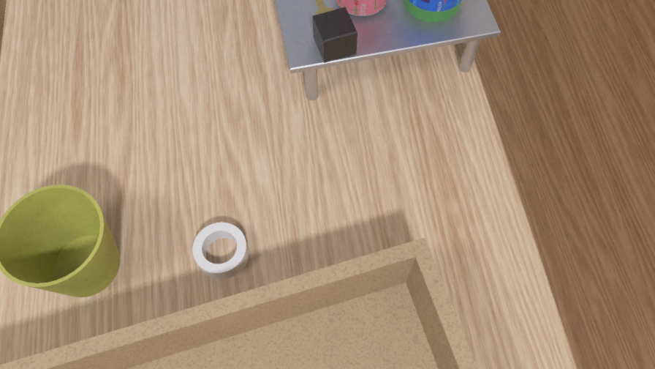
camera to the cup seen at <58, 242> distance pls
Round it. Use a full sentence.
The distance from the camera to the cup seen at <58, 242> is 54 cm.

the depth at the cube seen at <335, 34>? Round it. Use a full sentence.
The range from the camera to the cube seen at <335, 34> is 54 cm.

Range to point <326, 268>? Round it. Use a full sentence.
In this image, the depth of point <326, 268> is roughly 46 cm.

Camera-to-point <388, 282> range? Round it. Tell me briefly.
Point <388, 282> lies at roughly 51 cm from the camera.

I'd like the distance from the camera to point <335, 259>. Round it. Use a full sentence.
The estimated depth of point <335, 259> from the camera is 54 cm.

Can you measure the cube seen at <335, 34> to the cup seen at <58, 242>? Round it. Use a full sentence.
The vector from the cube seen at <335, 34> to the cup seen at <58, 242> has a length of 32 cm.

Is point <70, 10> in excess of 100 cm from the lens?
no

